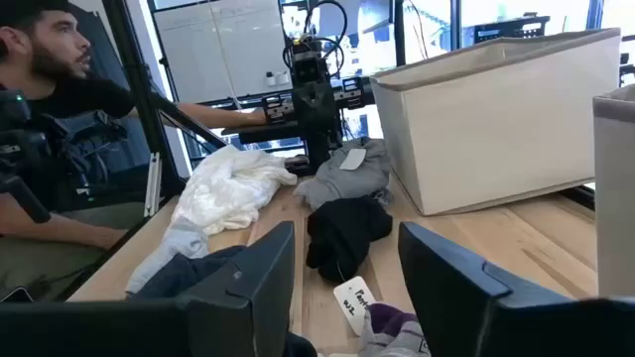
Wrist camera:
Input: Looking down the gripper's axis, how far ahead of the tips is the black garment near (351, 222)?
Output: 27.0 centimetres.
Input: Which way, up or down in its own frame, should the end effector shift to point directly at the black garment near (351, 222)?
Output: Down.
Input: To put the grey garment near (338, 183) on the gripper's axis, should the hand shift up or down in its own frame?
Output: Down.
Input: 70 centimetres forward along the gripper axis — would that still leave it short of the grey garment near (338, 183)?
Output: No.
